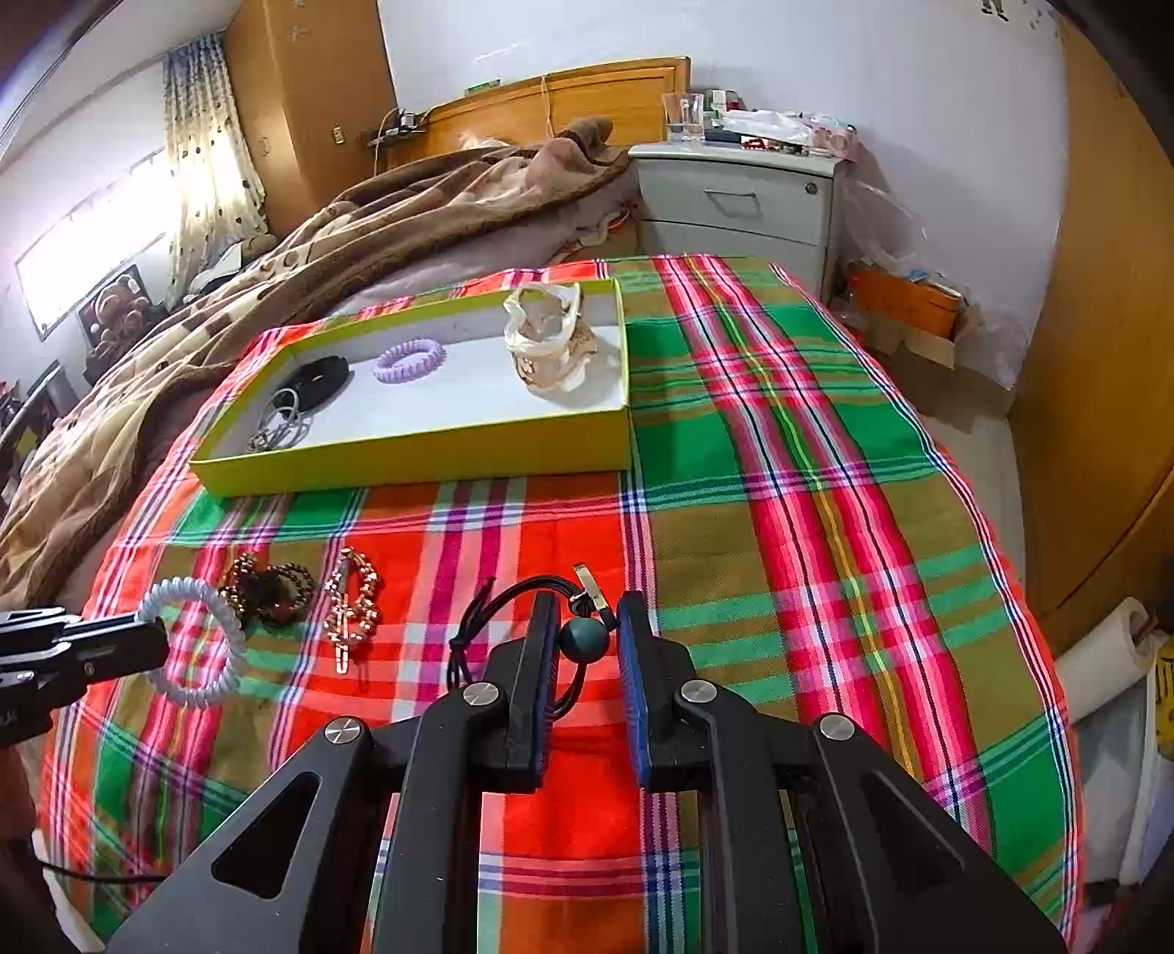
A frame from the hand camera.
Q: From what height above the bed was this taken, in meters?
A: About 0.144 meters
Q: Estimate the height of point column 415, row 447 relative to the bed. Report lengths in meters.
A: About 0.025 meters
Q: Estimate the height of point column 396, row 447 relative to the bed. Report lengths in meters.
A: About 0.026 meters
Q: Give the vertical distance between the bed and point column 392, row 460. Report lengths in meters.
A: About 0.018 meters
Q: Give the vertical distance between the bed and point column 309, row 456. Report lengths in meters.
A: About 0.028 meters
